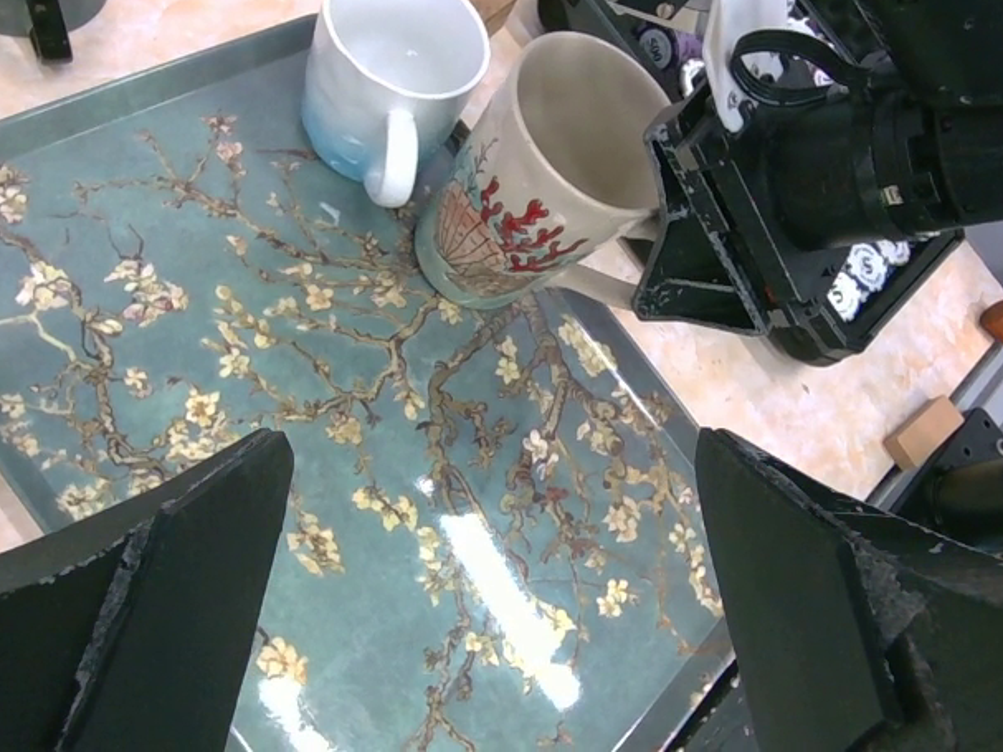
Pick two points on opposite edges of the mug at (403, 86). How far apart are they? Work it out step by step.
Real span ≈ 8.0 cm
Endpoints: (314, 36), (459, 118)
Apparent span = √((459 − 314)² + (118 − 36)²) = 167 px
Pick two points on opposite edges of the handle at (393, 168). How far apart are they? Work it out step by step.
Real span ≈ 4.6 cm
Endpoints: (381, 206), (410, 117)
Apparent span = √((410 − 381)² + (206 − 117)²) = 94 px
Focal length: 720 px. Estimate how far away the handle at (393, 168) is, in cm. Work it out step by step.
Depth = focal length × real span / apparent span = 720 × 4.6 / 94 = 35.2 cm
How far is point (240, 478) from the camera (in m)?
0.120
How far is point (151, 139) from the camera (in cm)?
38.1
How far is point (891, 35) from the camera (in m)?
0.184
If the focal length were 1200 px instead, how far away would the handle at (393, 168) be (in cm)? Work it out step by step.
Depth = focal length × real span / apparent span = 1200 × 4.6 / 94 = 58.7 cm
